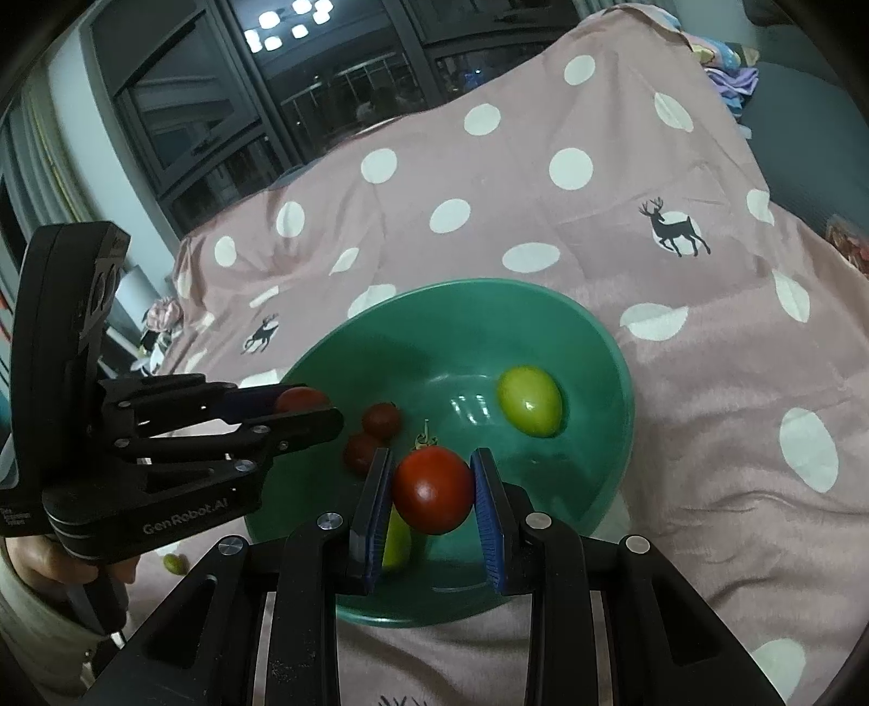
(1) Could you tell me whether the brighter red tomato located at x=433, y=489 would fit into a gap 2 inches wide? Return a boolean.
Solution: True
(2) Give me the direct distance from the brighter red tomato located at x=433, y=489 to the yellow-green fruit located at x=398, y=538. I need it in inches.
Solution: 3.2 inches
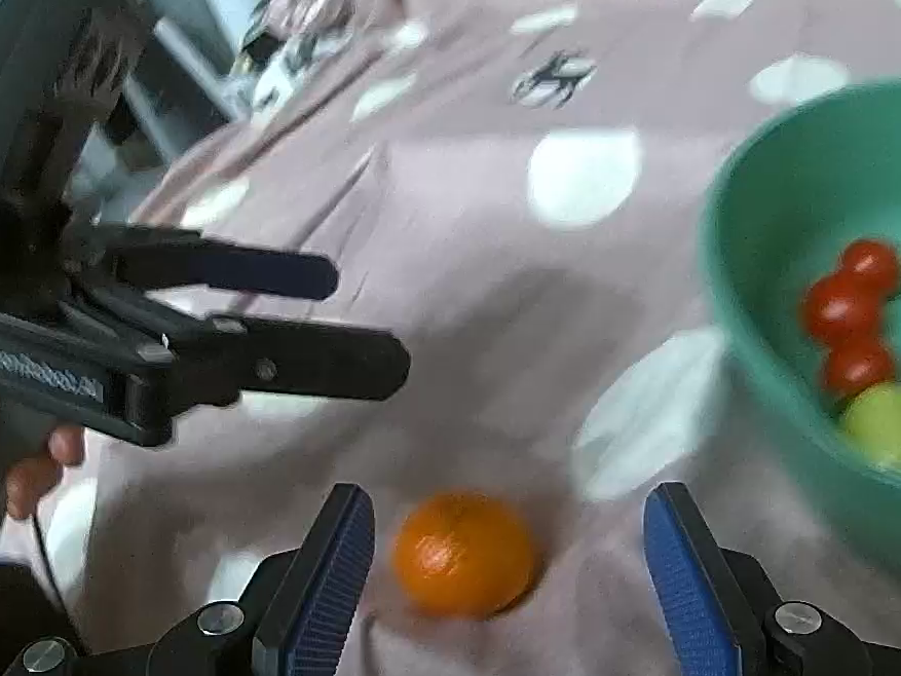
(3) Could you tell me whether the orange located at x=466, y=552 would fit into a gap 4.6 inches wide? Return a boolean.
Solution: True
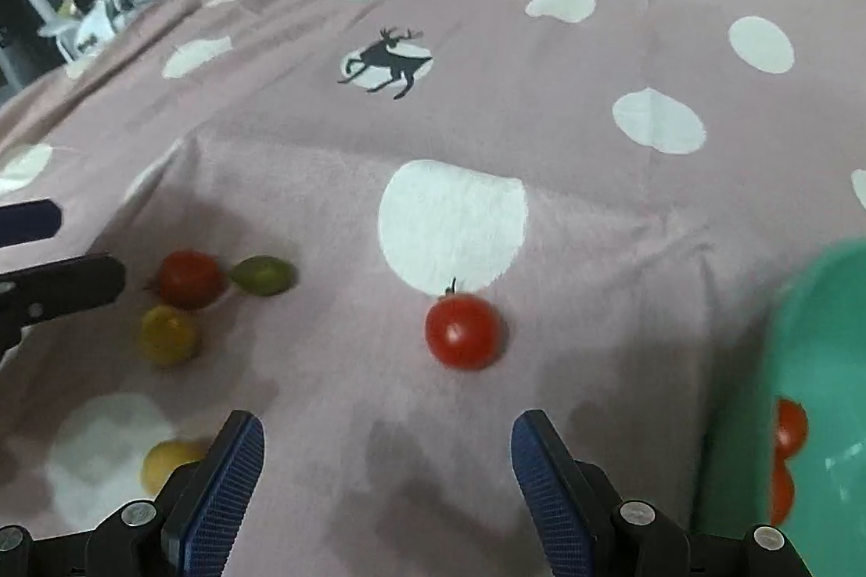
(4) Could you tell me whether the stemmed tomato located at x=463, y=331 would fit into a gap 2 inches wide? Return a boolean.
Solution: True
